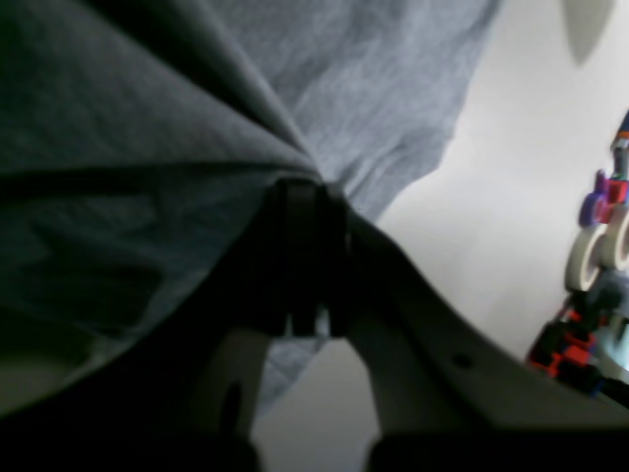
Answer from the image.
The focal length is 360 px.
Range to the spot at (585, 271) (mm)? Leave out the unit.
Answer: 538
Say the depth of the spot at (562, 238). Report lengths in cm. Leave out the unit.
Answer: 50.3
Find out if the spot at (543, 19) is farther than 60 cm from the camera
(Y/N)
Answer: N.
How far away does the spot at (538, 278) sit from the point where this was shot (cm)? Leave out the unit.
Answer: 47.5
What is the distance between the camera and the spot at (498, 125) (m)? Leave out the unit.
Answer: 0.313
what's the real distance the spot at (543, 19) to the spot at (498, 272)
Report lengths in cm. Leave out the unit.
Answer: 24.2
